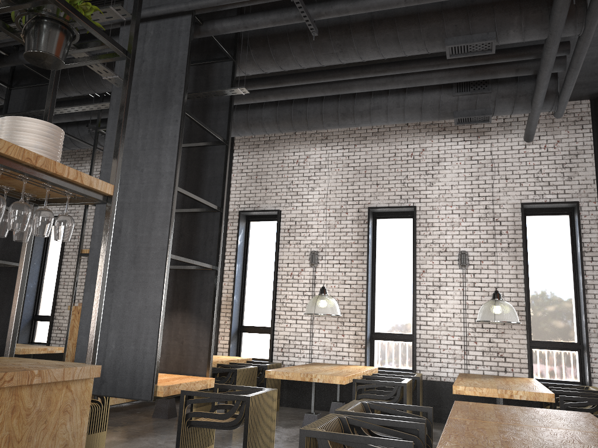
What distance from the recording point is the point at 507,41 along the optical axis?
538 cm

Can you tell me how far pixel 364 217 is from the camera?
885 cm

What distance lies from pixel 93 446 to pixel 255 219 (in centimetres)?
533

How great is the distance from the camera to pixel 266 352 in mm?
9205

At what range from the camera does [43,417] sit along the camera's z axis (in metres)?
2.41

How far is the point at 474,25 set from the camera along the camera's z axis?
526 cm

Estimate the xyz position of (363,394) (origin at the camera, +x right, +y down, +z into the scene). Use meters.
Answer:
(0.83, 2.33, 6.66)

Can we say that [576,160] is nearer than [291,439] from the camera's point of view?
No

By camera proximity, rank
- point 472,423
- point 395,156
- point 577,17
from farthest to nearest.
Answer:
point 395,156 > point 577,17 > point 472,423

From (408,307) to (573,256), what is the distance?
263 centimetres

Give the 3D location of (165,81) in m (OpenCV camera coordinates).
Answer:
(-1.28, -1.27, 4.96)

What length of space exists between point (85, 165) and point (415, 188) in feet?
22.9

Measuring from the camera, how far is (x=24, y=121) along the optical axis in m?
2.67

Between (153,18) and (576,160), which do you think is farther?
(576,160)

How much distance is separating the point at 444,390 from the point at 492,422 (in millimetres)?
4781

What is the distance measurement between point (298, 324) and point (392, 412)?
4.74 m

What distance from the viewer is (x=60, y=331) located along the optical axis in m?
10.4

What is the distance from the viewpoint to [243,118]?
8.12 metres

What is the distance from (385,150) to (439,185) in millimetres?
1115

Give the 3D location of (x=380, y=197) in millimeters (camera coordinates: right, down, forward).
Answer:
(1391, -273, 8840)

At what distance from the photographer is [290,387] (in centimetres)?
858

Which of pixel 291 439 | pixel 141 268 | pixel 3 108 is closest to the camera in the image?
pixel 141 268

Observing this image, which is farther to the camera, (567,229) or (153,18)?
(567,229)
